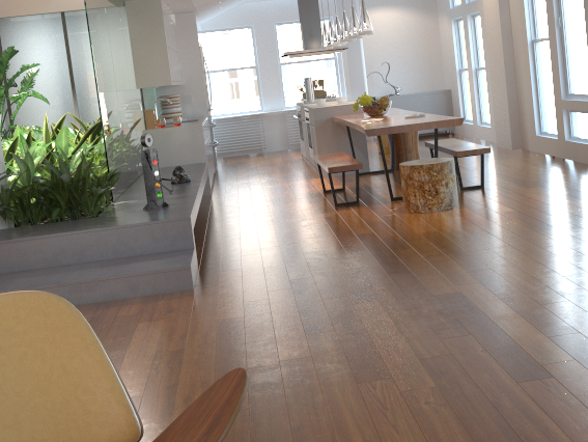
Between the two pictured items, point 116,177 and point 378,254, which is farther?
point 116,177

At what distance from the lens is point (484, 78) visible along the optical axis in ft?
42.6

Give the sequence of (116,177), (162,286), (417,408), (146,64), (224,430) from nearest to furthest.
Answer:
(224,430), (417,408), (162,286), (116,177), (146,64)

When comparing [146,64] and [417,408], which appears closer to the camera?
[417,408]

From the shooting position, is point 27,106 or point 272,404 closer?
point 272,404

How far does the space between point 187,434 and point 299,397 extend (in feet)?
4.47

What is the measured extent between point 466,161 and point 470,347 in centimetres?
711

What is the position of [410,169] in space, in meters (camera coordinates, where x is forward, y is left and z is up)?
(7.49, -0.95, 0.42)

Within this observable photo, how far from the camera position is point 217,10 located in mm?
14185

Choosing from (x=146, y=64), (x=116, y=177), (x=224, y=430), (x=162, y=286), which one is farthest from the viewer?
(x=146, y=64)

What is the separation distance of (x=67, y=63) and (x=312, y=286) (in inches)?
259

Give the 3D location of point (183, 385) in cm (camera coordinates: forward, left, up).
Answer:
(395, 46, -69)

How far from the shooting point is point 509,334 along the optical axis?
404cm

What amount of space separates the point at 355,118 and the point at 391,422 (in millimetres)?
6840

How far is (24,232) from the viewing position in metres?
6.49

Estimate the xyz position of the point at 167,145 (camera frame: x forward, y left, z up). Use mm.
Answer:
(10510, 1428, 856)

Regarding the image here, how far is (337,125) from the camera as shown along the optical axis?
1083 centimetres

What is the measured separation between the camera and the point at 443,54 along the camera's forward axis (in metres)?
15.0

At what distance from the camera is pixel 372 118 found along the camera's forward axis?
8.95 meters

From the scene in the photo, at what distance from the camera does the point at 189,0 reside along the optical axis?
1101 centimetres

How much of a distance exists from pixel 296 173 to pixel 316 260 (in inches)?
222

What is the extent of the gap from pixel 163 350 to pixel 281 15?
11592 millimetres

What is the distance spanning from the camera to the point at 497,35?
11395mm
